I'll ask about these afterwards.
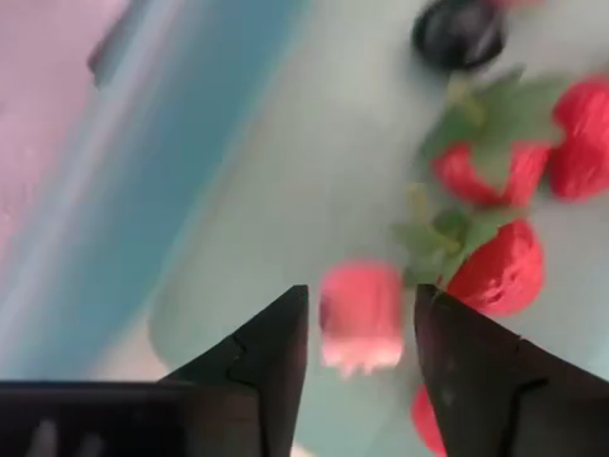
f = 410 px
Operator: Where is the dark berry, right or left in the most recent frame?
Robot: Right
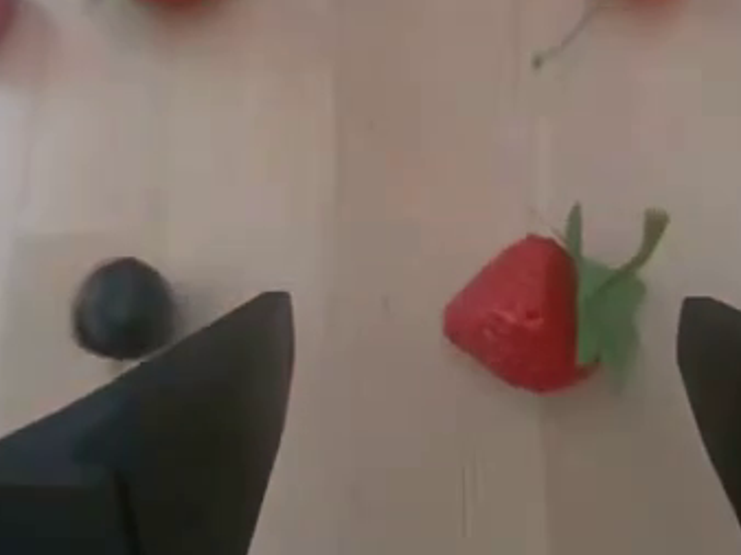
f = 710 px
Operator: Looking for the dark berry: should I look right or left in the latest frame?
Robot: Left
